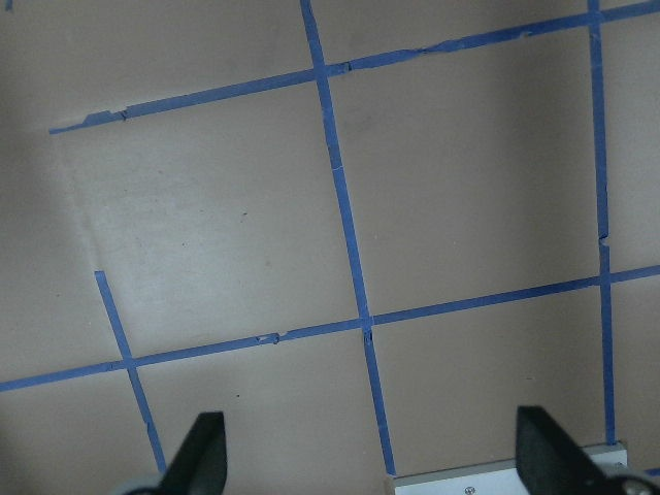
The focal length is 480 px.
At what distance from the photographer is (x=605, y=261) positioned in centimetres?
46.4

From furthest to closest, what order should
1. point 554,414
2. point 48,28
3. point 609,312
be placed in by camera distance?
point 554,414 → point 609,312 → point 48,28

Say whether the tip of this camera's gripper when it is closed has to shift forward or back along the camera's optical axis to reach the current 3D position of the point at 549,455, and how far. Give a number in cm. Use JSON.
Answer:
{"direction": "back", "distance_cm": 3.7}

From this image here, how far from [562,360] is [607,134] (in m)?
0.23

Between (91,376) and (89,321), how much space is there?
6.3cm

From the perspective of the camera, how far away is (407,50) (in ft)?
1.36

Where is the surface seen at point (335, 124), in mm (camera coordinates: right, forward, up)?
(3, 430, 111)

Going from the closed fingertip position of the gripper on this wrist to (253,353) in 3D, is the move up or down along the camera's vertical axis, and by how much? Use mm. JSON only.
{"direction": "down", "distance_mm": 50}

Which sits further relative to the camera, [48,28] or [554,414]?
[554,414]

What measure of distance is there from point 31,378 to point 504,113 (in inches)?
21.17

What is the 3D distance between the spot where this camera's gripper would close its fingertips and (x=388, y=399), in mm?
363

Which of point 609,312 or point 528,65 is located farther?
point 609,312

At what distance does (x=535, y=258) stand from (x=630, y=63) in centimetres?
18.9

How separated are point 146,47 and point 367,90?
19.4 cm

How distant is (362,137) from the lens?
43.3 centimetres

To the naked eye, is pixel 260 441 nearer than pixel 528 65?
No

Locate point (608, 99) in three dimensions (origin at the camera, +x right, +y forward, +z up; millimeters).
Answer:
(246, 424, 132)

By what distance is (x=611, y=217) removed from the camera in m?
0.45

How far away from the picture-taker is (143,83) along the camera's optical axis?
42.1 cm

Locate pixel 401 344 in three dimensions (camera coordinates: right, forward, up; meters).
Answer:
(0.071, 0.488, -0.099)

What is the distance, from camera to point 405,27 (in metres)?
0.41

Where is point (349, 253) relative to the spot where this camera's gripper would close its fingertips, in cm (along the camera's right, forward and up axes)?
(0.5, 30.2, 5.2)

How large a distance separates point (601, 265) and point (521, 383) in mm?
144

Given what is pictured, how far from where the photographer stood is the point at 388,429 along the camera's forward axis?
51.4 centimetres

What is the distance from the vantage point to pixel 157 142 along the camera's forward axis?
435 mm

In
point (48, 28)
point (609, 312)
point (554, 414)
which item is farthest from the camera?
point (554, 414)

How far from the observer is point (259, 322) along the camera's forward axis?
0.48 meters
